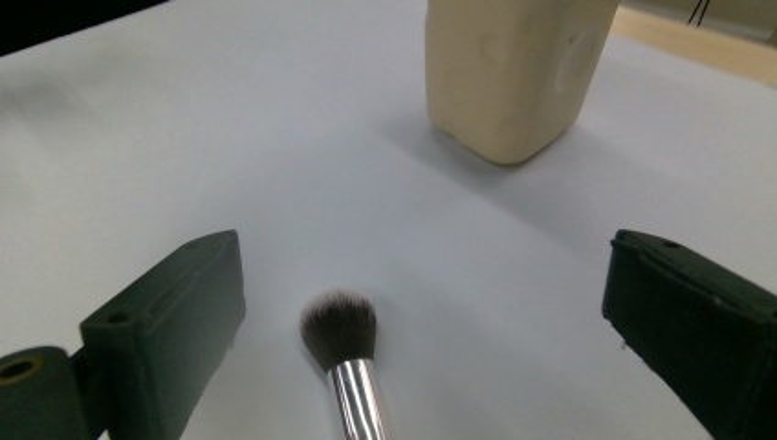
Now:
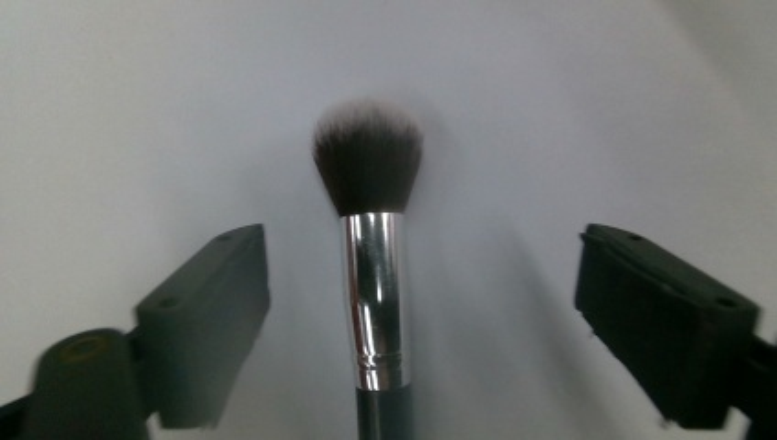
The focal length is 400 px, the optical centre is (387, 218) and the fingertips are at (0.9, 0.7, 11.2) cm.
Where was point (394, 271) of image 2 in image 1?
[372, 400]
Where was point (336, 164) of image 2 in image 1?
[319, 333]
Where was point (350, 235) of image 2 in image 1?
[336, 380]
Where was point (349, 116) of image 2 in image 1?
[323, 300]
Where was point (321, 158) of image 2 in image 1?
[307, 333]
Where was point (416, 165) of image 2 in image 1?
[374, 324]
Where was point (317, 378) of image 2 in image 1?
out of view
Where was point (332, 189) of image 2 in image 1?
[317, 354]
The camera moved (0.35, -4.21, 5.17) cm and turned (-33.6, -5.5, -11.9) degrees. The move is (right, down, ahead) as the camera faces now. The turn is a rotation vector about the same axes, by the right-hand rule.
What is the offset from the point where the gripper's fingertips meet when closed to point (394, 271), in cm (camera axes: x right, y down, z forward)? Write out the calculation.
Same point in image 1: (372, 400)
Lens distortion: small
With the camera's turn undone = (372, 400) rotated by (33.6, 5.5, 11.9) degrees = (400, 153)
Shift in y = 153 - 271 = -118 px
Pixels from centre = 153 - 218 = -65 px
Depth = (focal length × move down - pixels from centre × move ahead) / shift = (400 × (-4.21) - (-65) × 5.17) / (-118) = (-1684 - (-336.05)) / (-118) = -1347.95 / (-118) = 11.4 cm
Right of the camera = (x - centre x) × depth / focal length = (394 - 387) × 11.4 / 400 = 0.2 cm
Down from the camera = (y - centre y) × depth / focal length = (271 - 218) × 11.4 / 400 = 1.5 cm
Offset = (right, down, depth) - fingertips = (0.2, 1.5, 11.4) - (0.9, 0.7, 11.2) = (-0.7, 0.8, 0.2) cm
Between the fingers? yes
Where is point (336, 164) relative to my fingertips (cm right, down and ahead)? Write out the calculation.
Same point in image 1: (319, 333)
Lens distortion: small
With the camera's turn undone = (319, 333) rotated by (33.6, 5.5, 11.9) degrees = (361, 80)
Shift in y = 80 - 164 = -84 px
Pixels from centre = 80 - 218 = -138 px
Depth = (focal length × move down - pixels from centre × move ahead) / shift = (400 × (-4.21) - (-138) × 5.17) / (-84) = (-1684 - (-713.46)) / (-84) = -970.54 / (-84) = 11.6 cm
Right of the camera = (x - centre x) × depth / focal length = (336 - 387) × 11.6 / 400 = -1.5 cm
Down from the camera = (y - centre y) × depth / focal length = (164 - 218) × 11.6 / 400 = -1.6 cm
Offset = (right, down, depth) - fingertips = (-1.5, -1.6, 11.6) - (0.9, 0.7, 11.2) = (-2.4, -2.3, 0.4) cm
Between the fingers? no
